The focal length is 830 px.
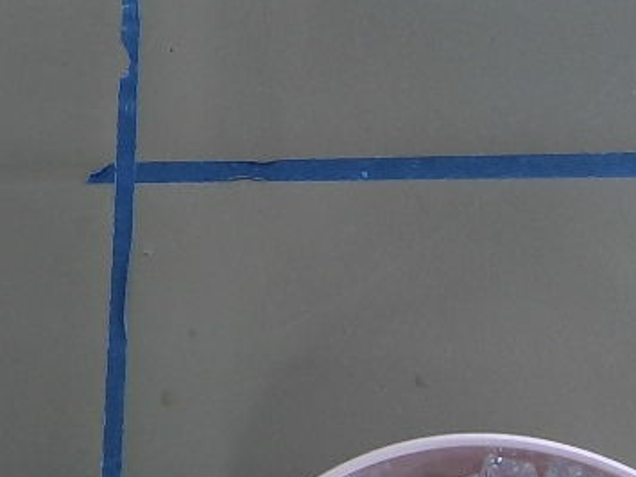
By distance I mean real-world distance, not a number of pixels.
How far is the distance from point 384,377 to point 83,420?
0.464ft

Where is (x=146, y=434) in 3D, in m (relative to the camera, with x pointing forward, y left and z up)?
(0.381, 0.078, -0.088)

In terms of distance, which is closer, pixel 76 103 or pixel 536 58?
pixel 536 58

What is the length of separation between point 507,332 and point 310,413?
91 millimetres

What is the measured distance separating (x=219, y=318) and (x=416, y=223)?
9.8cm

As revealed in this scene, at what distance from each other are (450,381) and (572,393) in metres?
0.049

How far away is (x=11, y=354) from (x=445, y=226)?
0.697ft

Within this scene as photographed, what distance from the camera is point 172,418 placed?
0.378m

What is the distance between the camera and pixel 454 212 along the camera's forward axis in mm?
355

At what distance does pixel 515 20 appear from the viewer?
35.1 cm

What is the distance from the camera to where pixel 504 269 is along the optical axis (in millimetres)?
349

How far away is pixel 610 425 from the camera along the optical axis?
0.339 m

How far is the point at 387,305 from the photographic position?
1.179 feet

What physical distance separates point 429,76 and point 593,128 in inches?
2.86

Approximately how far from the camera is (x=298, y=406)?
366mm

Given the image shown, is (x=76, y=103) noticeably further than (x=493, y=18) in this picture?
Yes

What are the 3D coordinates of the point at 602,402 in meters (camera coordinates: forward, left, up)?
(0.340, -0.115, -0.066)

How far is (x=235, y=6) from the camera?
37.8 centimetres

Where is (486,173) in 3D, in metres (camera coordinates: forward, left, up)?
(0.352, -0.072, 0.028)

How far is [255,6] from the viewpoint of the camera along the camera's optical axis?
1.235 feet

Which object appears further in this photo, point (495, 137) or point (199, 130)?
point (199, 130)
